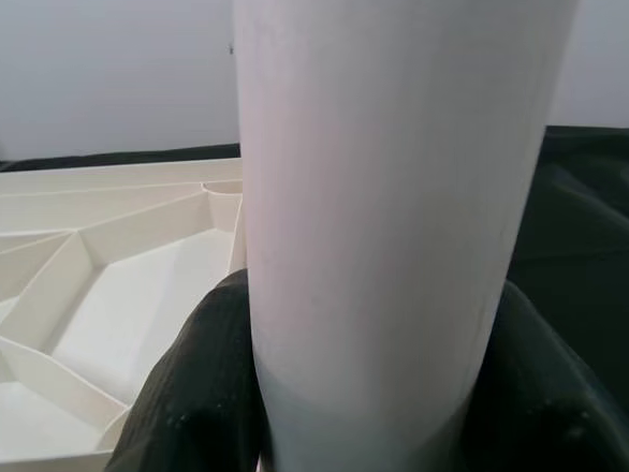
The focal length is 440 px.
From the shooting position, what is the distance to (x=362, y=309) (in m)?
0.053

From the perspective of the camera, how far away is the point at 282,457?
0.066 meters

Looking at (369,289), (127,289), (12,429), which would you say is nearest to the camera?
(369,289)

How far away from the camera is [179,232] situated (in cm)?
37.2

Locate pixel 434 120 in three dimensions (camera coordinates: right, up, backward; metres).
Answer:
(0.014, 0.013, -0.049)

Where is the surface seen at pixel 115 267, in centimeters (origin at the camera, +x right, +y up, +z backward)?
(-15.5, -2.5, -33.6)

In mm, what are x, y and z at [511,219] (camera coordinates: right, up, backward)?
(25, 2, -55)

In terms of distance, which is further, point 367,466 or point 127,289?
point 127,289

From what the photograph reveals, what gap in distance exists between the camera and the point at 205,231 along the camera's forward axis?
0.377 m

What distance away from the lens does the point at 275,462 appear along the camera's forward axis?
68 mm

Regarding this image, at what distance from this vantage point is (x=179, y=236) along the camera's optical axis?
371 mm

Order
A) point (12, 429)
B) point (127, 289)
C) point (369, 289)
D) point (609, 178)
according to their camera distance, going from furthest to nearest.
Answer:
point (609, 178), point (127, 289), point (12, 429), point (369, 289)

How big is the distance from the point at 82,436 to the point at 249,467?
200 millimetres

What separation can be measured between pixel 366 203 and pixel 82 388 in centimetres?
24.1

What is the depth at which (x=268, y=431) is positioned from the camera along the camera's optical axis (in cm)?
6.6

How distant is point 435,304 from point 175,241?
34.2cm

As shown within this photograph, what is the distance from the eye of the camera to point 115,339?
0.264m

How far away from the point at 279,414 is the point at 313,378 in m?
0.010

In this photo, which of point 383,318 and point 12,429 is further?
point 12,429

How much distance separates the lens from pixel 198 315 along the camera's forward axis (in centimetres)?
6.6

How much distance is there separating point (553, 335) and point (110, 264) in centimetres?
34.1

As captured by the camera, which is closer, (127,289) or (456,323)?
(456,323)
